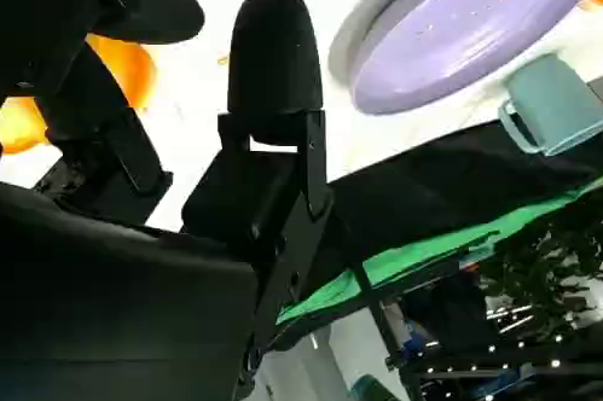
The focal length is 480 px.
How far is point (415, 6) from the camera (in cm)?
27.8
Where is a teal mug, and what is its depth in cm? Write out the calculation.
Location: (562, 112)
Edges: (514, 139), (583, 82)
Apparent size = sqrt((583 - 514)^2 + (139 - 82)^2) = 89 px
Actual size: about 9.1 cm
Distance from the camera = focal length * actual size / apparent size = 480 * 9.1 / 89 = 49.1 cm
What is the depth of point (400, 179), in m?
1.00
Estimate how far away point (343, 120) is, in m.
0.46
